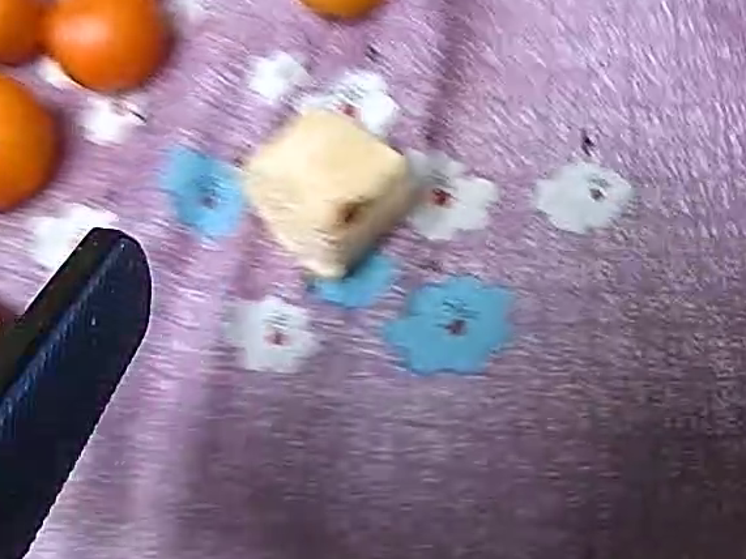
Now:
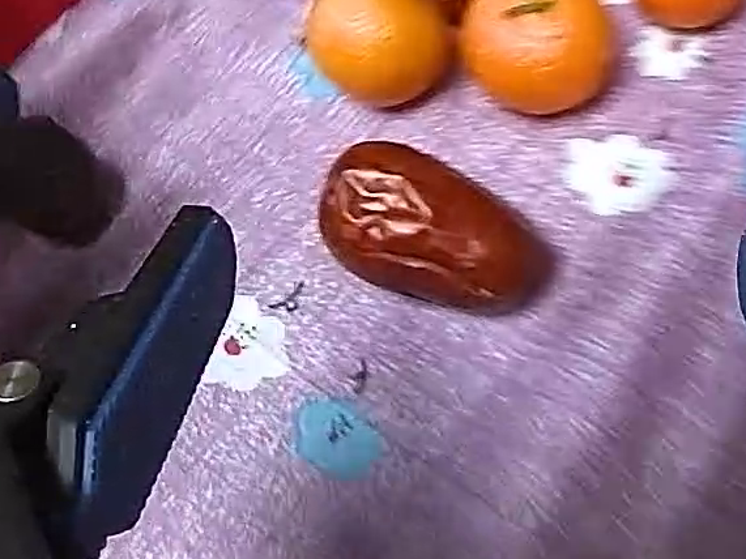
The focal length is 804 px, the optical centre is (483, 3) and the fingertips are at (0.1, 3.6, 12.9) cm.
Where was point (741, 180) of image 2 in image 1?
[167, 220]
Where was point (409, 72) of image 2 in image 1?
out of view
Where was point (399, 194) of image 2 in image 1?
out of view
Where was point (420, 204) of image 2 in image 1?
out of view
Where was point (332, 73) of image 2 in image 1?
out of view
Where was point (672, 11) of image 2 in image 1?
[96, 79]
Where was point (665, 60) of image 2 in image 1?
[110, 123]
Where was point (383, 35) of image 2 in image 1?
out of view
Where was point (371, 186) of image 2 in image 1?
out of view
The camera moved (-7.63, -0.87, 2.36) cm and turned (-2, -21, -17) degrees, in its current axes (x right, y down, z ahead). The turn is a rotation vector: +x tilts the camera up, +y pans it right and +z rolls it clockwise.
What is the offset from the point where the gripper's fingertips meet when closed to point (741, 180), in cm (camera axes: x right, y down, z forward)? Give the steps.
Match in image 1: (167, 220)
Lens distortion: too large to triangulate
Depth by eye ≈ 17.5 cm
Right of the camera ≈ 5.9 cm
Down from the camera ≈ 4.1 cm
From the fingertips = (right, down, depth) - fingertips = (5.9, 4.1, 17.5) - (0.1, 3.6, 12.9) = (5.8, 0.5, 4.6) cm
Would closing now pinch that exact spot? no
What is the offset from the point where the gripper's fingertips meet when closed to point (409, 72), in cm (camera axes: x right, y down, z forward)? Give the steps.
Match in image 1: out of view, so can't triangulate
Depth by eye ≈ 18.9 cm
Right of the camera = (x - centre x) · depth / focal length = (409 - 483) · 18.9 / 804 = -1.7 cm
Down from the camera = (y - centre y) · depth / focal length = (72 - 3) · 18.9 / 804 = 1.6 cm
From the fingertips = (right, down, depth) - fingertips = (-1.7, 1.6, 18.9) - (0.1, 3.6, 12.9) = (-1.8, -2.0, 6.0) cm
Would closing now pinch that exact spot? no
